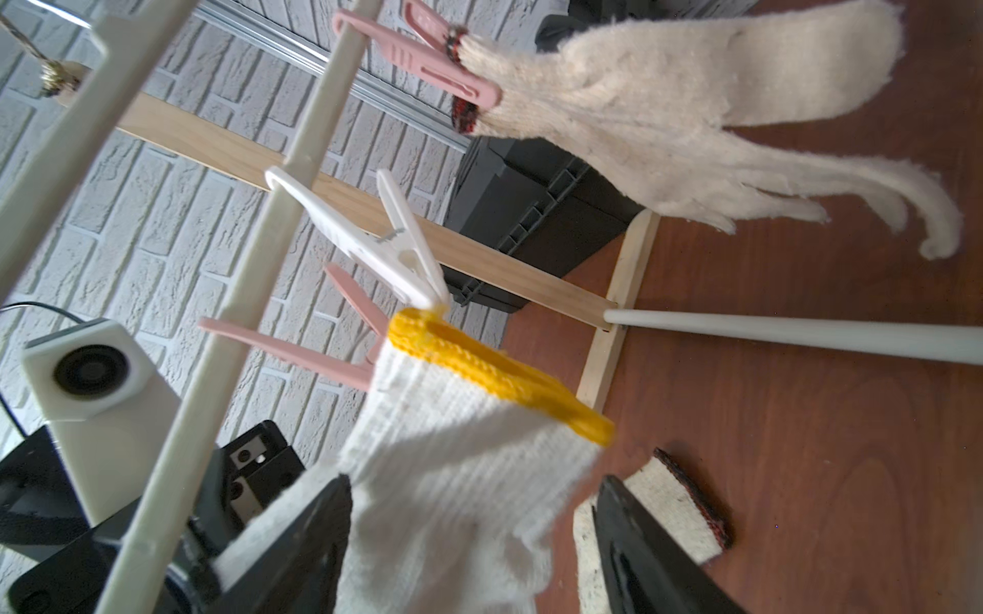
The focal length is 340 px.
Q: Would a person facing the camera see the red-cuffed knitted glove at (638, 107) to the left of the yellow-edged cuff at (468, 425)?
A: yes
Q: In OpenGL-style texture coordinates with v = 0 at the bottom of the image, which has the smaller v, the yellow-edged cuff at (468, 425) or the red-cuffed knitted glove at (638, 107)?
A: the yellow-edged cuff
Q: If the yellow-edged cuff at (468, 425) got shoved toward the red-cuffed knitted glove at (638, 107), would it move to the right from the camera's view?
A: yes
Q: Would the yellow-edged cuff at (468, 425) need a longer hook than the red-cuffed knitted glove at (638, 107) to pull it in to the camera?
A: no
Q: Sorting items by how far they are from the camera, closest first, does the red-cuffed knitted glove at (638, 107) come after the yellow-edged cuff at (468, 425)?
A: yes
